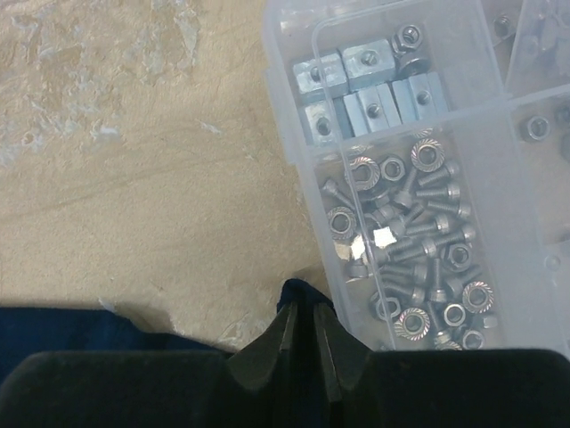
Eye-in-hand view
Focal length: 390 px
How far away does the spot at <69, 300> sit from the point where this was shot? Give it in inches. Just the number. 6.2
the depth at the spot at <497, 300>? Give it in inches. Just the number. 5.9
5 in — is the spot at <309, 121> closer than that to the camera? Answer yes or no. No
